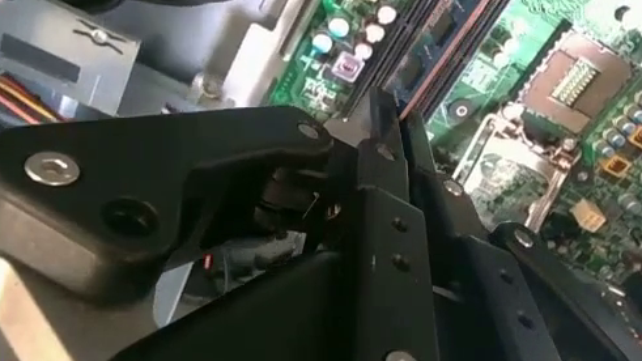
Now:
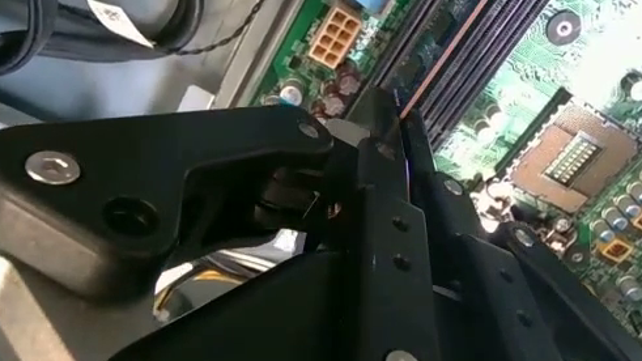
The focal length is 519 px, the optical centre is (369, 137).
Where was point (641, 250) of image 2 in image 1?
[639, 169]
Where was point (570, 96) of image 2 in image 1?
[571, 25]
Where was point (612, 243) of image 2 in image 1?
[612, 159]
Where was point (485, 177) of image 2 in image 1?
[501, 101]
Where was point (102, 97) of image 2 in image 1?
[177, 37]
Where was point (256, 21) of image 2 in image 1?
out of view
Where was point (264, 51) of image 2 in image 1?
out of view
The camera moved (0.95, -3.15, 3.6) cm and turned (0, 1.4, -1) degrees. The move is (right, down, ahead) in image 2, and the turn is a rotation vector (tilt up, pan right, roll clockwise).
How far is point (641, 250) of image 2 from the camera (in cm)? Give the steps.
Match in image 1: (639, 169)
Lens distortion: small
Without the rotation = (639, 169) rotated by (0, -1.4, 1) degrees = (622, 173)
Shift in y = 173 - 250 = -77 px
Pixels from centre = 173 - 137 = 36 px
Depth = (focal length * move down - pixels from centre * move ahead) / shift = (519 * (-3.15) - 36 * 3.6) / (-77) = (-1634.85 - 129.6) / (-77) = -1764.45 / (-77) = 22.9 cm
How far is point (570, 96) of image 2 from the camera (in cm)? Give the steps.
Match in image 1: (571, 25)
Lens distortion: small
Without the rotation = (571, 25) rotated by (0, -1.4, 1) degrees = (558, 29)
Shift in y = 29 - 96 = -67 px
Pixels from centre = 29 - 137 = -108 px
Depth = (focal length * move down - pixels from centre * move ahead) / shift = (519 * (-3.15) - (-108) * 3.6) / (-67) = (-1634.85 - (-388.8)) / (-67) = -1246.05 / (-67) = 18.6 cm
